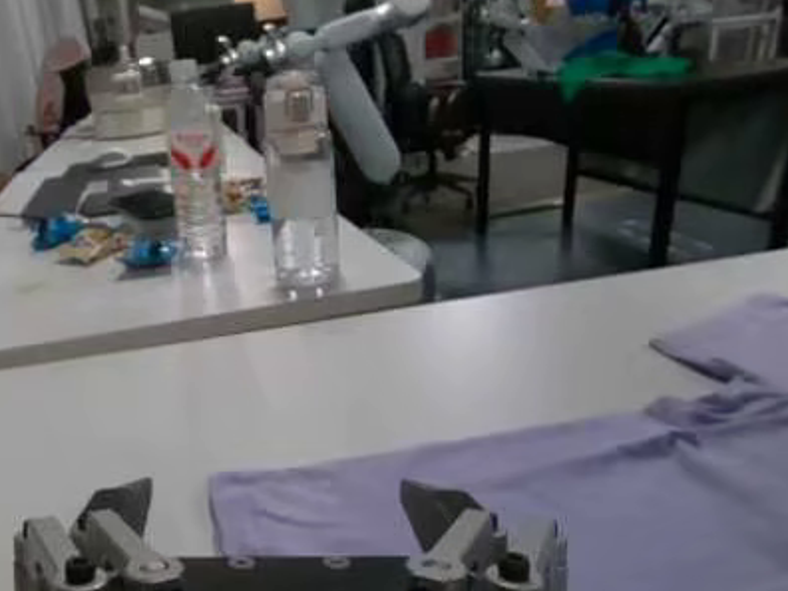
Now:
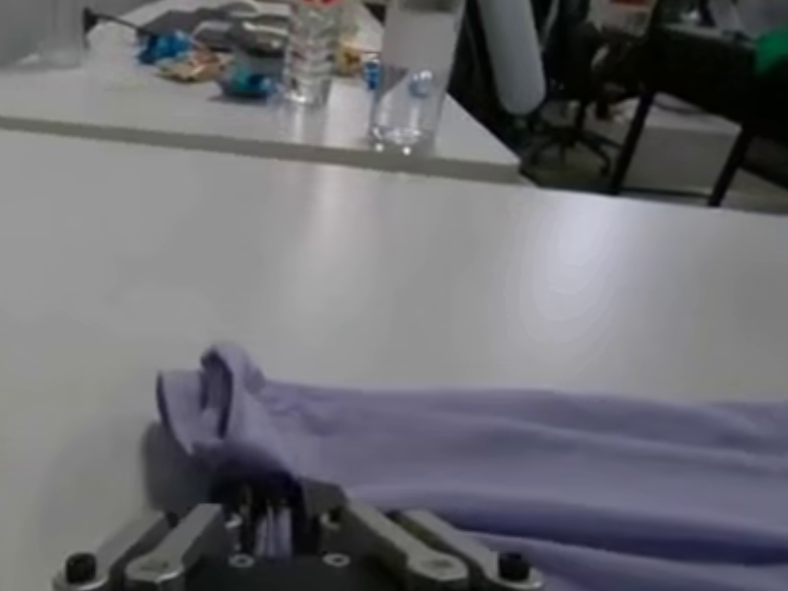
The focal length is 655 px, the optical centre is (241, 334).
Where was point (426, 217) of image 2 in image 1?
[365, 374]
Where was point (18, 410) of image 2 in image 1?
out of view
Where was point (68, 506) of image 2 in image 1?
out of view
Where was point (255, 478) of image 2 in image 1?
out of view
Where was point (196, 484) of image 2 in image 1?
out of view
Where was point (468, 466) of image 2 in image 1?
out of view
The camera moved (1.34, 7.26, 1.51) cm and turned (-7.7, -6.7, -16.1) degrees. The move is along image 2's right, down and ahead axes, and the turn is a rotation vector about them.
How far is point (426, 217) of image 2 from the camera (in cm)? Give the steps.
Same point in image 1: (365, 374)
Lens distortion: small
With the camera's turn undone = (365, 374) rotated by (7.7, 6.7, 16.1) degrees = (441, 331)
Parallax in y = 331 - 217 = 114 px
Pixels from centre = 331 - 334 = -3 px
Depth = (focal length * move down - pixels from centre * move ahead) / parallax = (655 * 7.26 - (-3) * 1.51) / 114 = (4755.3 - (-4.53)) / 114 = 4759.83 / 114 = 41.8 cm
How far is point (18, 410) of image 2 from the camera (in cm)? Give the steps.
Same point in image 1: out of view, so can't triangulate
Estimated depth ~ 25.0 cm
